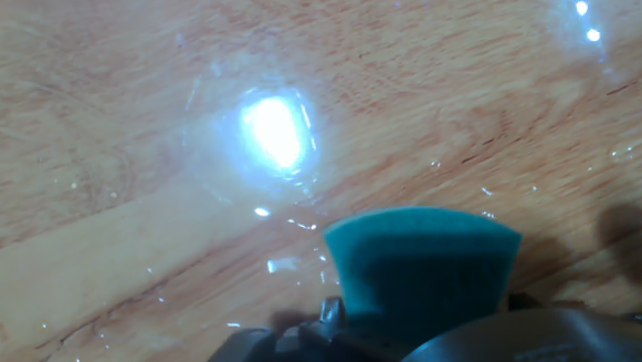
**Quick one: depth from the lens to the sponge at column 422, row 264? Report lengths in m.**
0.208 m

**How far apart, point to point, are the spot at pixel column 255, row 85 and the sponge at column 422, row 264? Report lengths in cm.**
10.5 cm

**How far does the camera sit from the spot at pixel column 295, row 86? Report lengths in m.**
0.221 m

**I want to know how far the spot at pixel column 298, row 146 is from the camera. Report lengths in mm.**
221 mm

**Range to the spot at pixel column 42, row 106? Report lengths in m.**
0.220 m

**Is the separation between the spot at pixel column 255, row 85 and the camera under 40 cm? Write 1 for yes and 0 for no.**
1

